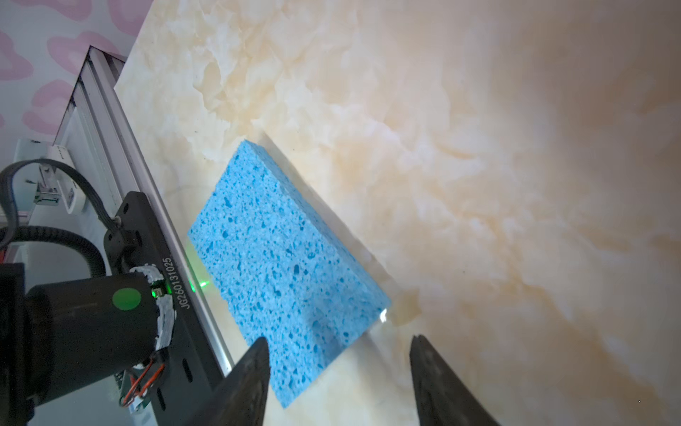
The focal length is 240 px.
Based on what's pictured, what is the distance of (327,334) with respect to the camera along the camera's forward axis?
11.1cm

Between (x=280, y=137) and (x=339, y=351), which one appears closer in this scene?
(x=339, y=351)

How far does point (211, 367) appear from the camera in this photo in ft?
0.526

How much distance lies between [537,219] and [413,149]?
0.181ft

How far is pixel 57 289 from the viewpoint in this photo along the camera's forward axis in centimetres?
14.0

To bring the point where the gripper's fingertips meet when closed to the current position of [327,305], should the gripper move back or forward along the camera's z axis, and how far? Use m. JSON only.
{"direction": "forward", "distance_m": 0.018}

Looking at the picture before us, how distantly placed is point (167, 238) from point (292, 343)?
147 millimetres

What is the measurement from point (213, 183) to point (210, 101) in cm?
6.0

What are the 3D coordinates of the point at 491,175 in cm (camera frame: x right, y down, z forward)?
(6.3, -1.5, 9.8)

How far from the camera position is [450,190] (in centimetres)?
10.5

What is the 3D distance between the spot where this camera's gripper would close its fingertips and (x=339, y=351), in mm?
16

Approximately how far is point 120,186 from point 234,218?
187 mm

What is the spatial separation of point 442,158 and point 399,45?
0.191ft

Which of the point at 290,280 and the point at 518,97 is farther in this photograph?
the point at 290,280

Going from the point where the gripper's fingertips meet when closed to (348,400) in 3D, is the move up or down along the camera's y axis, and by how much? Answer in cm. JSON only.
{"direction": "down", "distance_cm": 3.9}

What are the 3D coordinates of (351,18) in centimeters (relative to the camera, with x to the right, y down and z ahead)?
(0.7, -10.1, 13.1)

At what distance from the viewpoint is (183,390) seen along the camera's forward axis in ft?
0.540

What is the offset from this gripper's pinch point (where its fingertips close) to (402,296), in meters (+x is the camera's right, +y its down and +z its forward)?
(0.031, -0.014, 0.018)

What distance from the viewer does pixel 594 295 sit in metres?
0.083

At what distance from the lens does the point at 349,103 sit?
0.129 m

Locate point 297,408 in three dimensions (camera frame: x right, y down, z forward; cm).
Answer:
(-2.4, 10.4, 13.6)

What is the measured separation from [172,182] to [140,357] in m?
0.122

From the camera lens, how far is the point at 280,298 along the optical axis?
0.407 ft

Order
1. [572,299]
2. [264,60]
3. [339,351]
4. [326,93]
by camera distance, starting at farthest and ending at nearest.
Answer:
[264,60]
[326,93]
[339,351]
[572,299]

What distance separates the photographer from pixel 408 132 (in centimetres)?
11.4

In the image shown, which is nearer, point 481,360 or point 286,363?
point 481,360

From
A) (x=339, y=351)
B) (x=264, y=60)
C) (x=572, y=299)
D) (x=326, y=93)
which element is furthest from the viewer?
(x=264, y=60)
